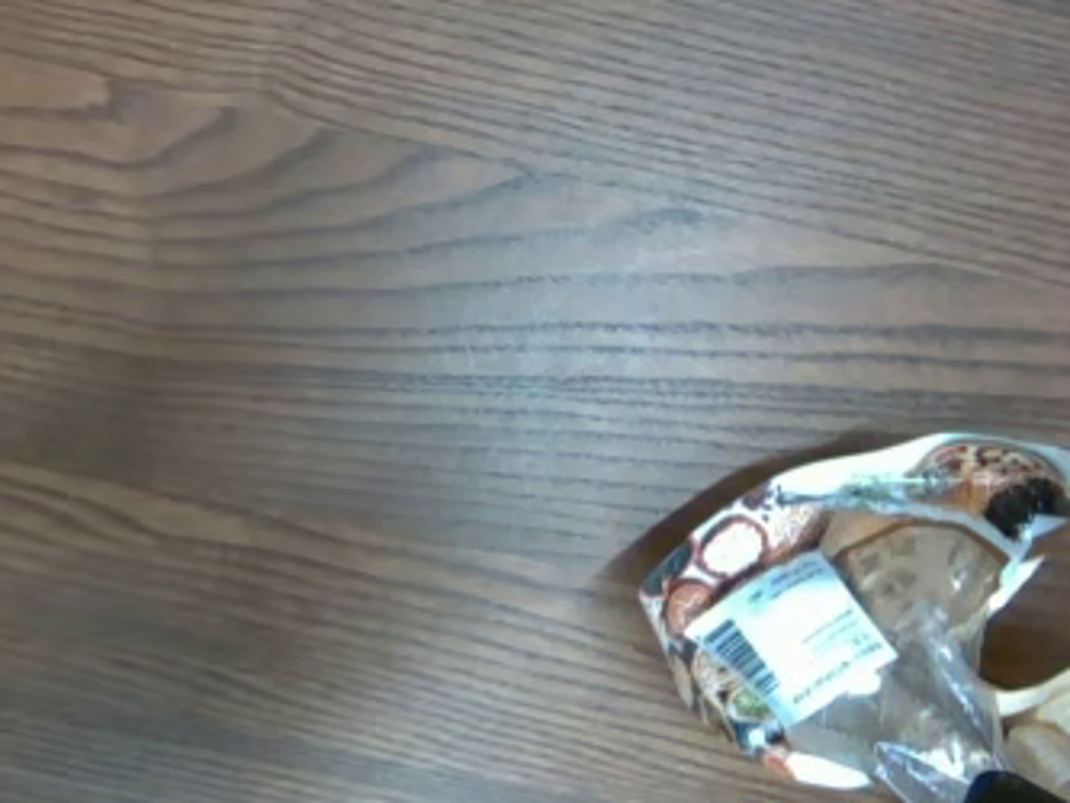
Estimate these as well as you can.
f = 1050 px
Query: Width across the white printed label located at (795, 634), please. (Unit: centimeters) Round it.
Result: 4 cm
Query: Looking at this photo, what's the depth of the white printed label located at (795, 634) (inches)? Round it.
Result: 12 in
